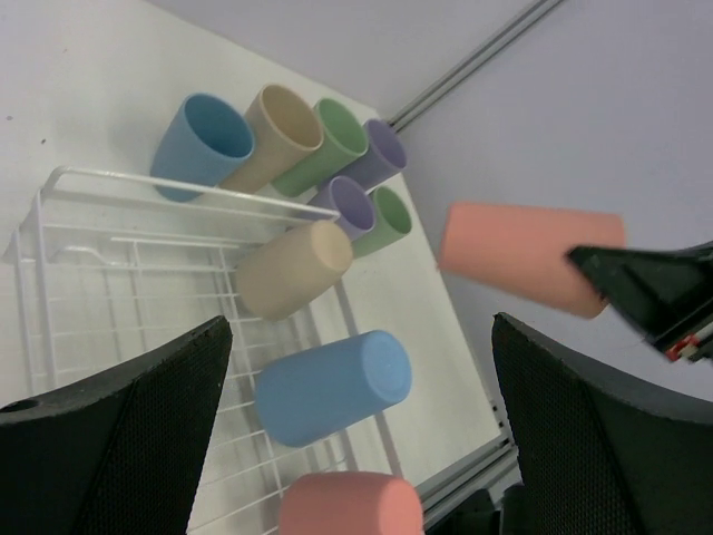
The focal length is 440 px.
At its longest, the blue cup at (313, 392) measures roughly 14.4 cm.
The real width of the blue cup at (313, 392) is roughly 6.9 cm.
In terms of distance to the camera, between the small matte purple cup at (358, 211) and the blue cup at (313, 392) the larger belongs to the small matte purple cup.
The direct distance between the pale green tumbler at (350, 134) and the small matte purple cup at (358, 211) works out to 11.0 cm.
The range from the camera to the pale green tumbler at (350, 134) is 59.4 cm.
